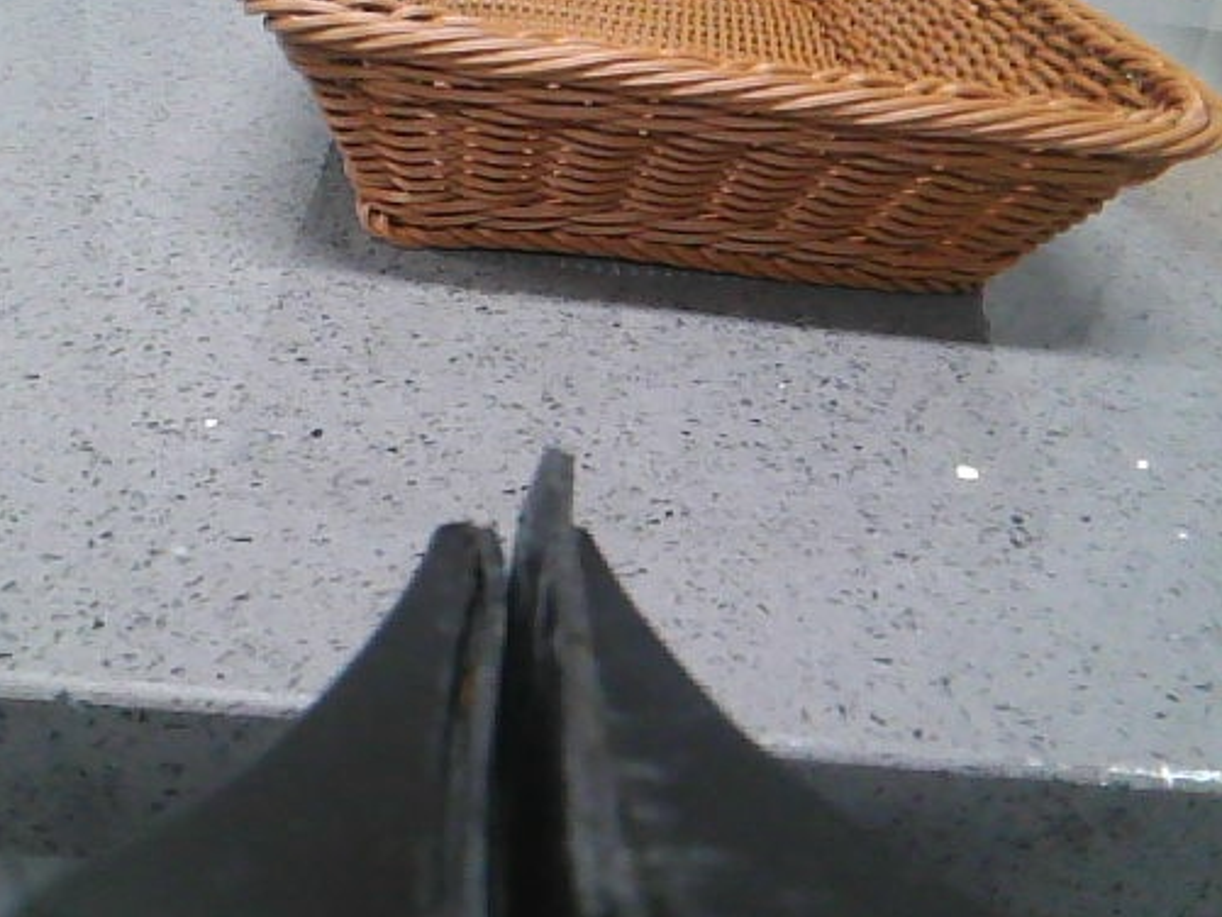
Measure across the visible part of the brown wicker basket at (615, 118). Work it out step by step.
True span ≈ 22.4 cm
Edges: (266, 15), (1221, 102)
Span in the image = √((1221 - 266)² + (102 - 15)²) = 959 px
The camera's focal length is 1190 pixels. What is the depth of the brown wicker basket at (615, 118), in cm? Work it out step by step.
Distance = focal length · true span / span in the image = 1190 · 22.4 / 959 = 27.8 cm
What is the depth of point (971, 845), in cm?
19.4
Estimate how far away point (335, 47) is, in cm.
25.9
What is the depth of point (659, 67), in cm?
26.0
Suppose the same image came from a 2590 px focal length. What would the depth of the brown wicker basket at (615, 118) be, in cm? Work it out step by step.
Distance = focal length · true span / span in the image = 2590 · 22.4 / 959 = 60.5 cm
